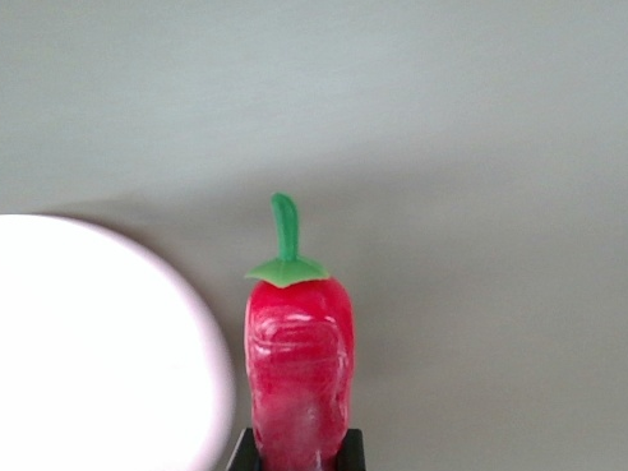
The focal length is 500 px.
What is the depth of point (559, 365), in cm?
32.3
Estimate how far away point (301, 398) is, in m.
0.13
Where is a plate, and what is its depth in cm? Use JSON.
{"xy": [47, 366], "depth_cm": 28.7}
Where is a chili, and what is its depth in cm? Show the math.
Pixel: (299, 366)
Opposite edges: (249, 382), (351, 382)
Size in the image = 351 - 249 = 102 px
True size ≈ 2.8 cm
Depth = focal length × true size / size in the image = 500 × 2.8 / 102 = 13.7 cm
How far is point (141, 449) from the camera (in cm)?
30.2
